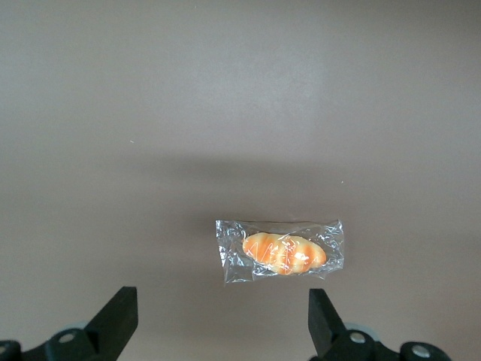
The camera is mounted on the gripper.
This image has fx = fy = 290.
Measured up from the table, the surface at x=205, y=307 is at 0.0 cm.
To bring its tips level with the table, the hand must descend 29.7 cm.
